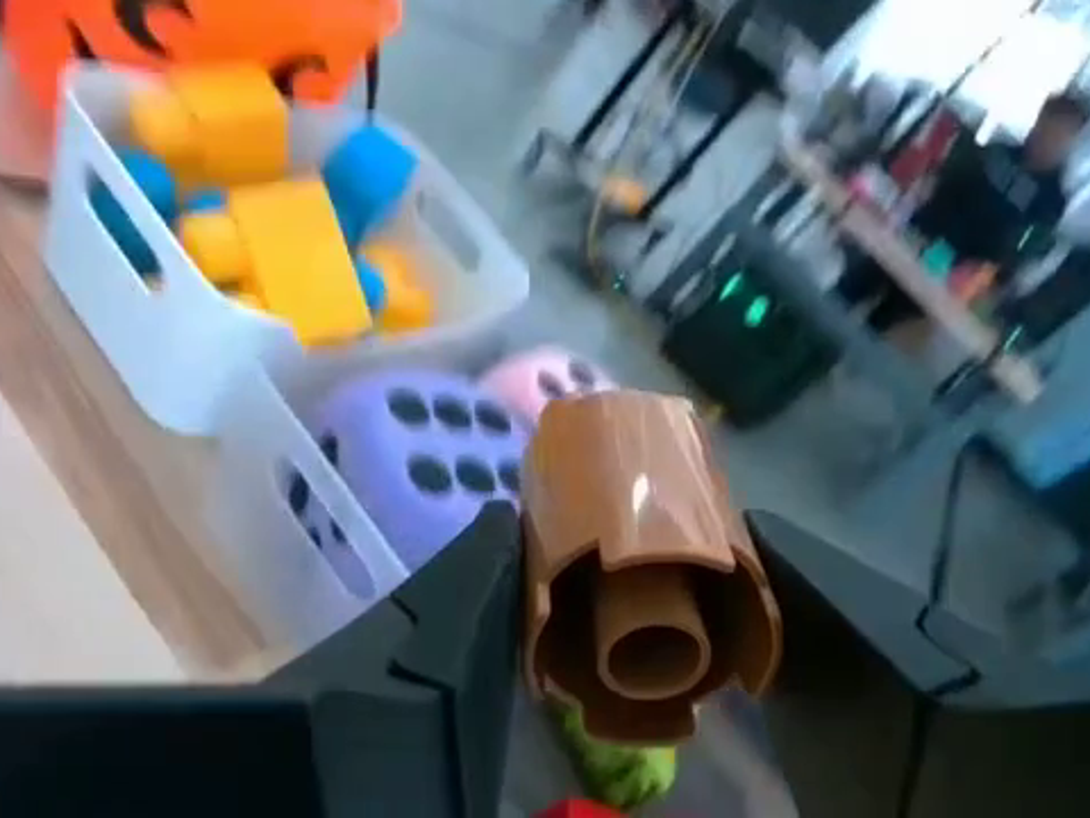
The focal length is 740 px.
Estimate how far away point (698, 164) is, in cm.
362.8
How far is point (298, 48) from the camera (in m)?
0.35
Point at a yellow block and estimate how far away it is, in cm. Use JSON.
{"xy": [305, 280], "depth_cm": 28.9}
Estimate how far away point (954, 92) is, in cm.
315.4
